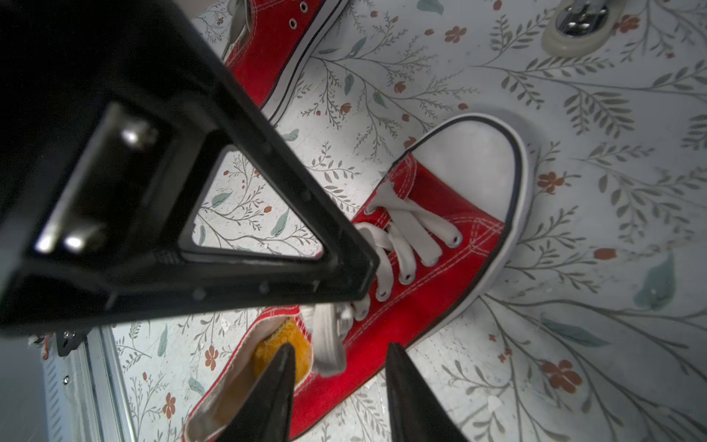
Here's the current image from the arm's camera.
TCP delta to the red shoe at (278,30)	Left 3 inches, up 5 inches and forward 9 inches.
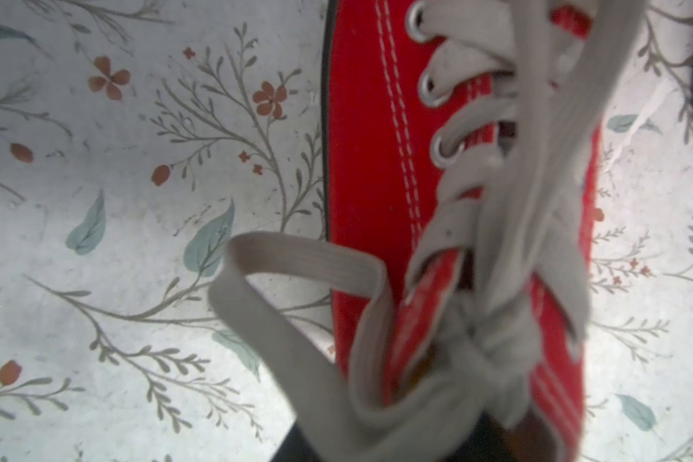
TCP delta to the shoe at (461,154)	Right 1 inch, up 3 inches and forward 0 inches.
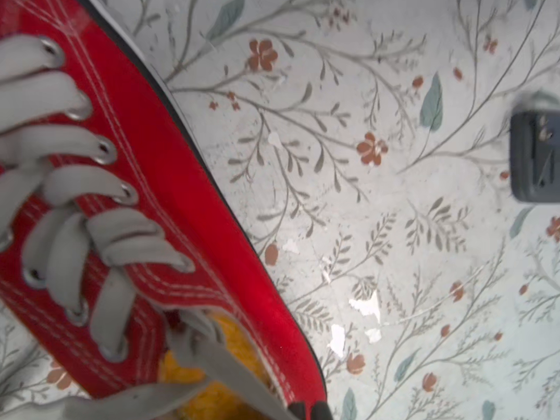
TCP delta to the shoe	Left 3 inches, up 3 inches and forward 2 inches.
